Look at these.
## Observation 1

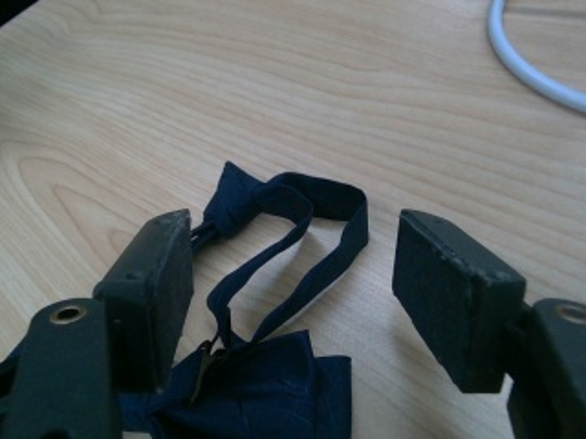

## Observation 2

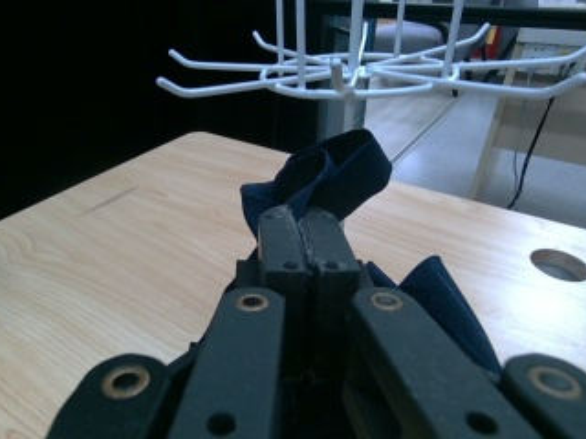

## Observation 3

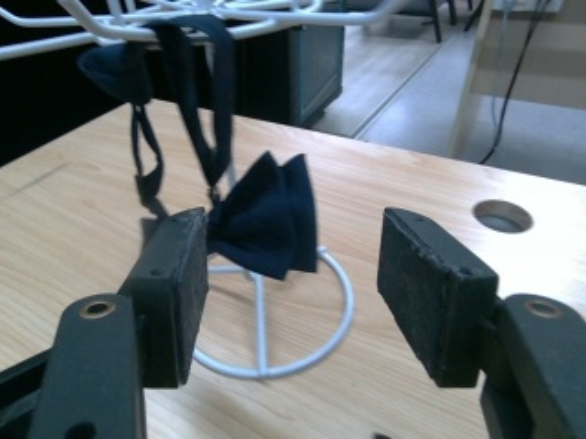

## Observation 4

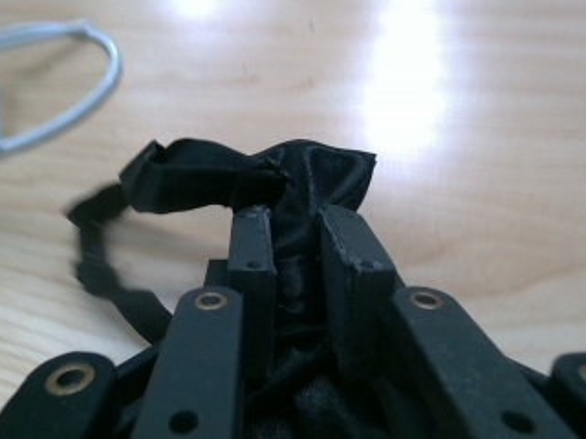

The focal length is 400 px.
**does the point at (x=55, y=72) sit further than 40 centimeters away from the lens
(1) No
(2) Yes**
1

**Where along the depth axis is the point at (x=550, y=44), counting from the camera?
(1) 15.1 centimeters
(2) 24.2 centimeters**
2

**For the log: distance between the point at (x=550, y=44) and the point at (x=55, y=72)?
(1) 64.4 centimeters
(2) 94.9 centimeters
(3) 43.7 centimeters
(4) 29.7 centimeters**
4

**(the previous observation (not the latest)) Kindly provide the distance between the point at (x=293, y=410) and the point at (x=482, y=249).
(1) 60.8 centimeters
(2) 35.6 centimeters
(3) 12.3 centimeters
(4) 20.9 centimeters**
4

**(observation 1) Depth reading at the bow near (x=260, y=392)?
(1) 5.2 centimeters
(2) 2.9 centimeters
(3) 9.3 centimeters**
3

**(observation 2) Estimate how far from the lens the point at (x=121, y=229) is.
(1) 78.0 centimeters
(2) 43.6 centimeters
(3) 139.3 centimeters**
2

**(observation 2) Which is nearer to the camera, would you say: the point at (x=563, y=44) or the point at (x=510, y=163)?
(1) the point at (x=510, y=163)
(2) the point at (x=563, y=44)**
2

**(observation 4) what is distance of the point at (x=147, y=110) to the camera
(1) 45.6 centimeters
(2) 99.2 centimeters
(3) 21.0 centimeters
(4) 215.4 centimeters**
3

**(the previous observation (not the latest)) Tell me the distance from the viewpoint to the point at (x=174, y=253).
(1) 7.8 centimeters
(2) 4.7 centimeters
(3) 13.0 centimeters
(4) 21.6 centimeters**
1

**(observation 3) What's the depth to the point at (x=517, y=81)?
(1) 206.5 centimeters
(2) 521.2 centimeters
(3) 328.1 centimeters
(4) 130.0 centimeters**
4

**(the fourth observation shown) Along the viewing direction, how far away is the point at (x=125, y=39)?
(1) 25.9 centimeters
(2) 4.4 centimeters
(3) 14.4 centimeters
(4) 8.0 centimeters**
1

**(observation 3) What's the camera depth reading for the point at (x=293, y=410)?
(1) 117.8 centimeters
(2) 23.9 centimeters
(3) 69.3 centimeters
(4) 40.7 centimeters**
2

